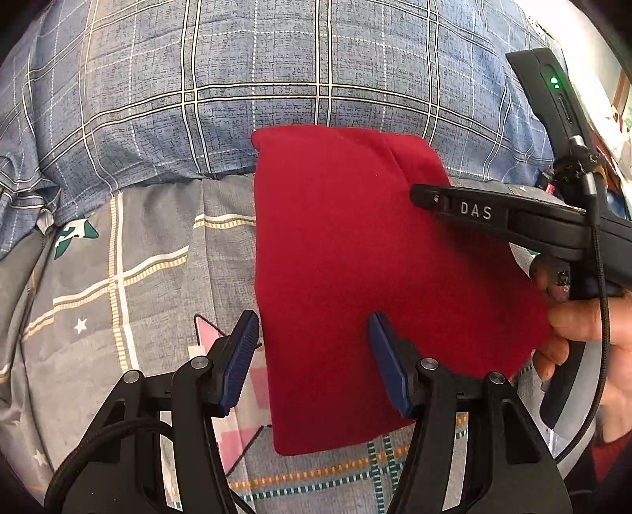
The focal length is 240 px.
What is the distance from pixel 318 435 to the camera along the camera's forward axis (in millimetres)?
97

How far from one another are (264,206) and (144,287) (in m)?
0.12

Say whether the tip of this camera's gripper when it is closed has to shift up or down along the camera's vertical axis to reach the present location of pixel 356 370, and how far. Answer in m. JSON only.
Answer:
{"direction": "down", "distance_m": 0.021}

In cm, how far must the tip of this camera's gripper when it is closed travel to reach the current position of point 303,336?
1.3

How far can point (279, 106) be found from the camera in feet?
0.75

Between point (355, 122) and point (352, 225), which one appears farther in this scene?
point (355, 122)

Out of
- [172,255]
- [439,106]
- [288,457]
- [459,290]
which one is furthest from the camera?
[439,106]

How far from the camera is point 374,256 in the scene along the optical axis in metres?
0.14

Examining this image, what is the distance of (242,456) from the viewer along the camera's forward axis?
99mm

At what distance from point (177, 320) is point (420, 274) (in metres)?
0.16

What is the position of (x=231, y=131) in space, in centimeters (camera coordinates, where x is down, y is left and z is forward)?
(-14.2, 9.0, 23.6)

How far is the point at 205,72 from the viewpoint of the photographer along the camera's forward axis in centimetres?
18.5

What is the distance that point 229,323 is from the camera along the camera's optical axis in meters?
0.15

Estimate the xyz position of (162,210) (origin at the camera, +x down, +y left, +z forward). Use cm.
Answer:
(-5.2, 15.8, 21.9)

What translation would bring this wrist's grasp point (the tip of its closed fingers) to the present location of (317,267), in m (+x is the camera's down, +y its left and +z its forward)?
(-0.030, -0.003, 0.005)

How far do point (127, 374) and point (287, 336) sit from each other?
0.256 feet

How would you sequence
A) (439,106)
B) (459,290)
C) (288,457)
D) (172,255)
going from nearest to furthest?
(288,457)
(459,290)
(172,255)
(439,106)

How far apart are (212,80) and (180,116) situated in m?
0.05

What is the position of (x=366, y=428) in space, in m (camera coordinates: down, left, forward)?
(0.086, -0.028, 0.101)

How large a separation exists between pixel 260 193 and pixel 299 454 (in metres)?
0.16

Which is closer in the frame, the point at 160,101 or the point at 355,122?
the point at 160,101

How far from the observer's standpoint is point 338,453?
10.6cm

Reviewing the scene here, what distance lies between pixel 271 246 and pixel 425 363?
0.339ft

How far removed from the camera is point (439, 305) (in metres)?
0.13

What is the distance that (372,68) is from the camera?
22.0cm

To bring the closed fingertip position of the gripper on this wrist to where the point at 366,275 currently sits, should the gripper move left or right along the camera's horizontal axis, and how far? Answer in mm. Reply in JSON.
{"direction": "right", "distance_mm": 31}
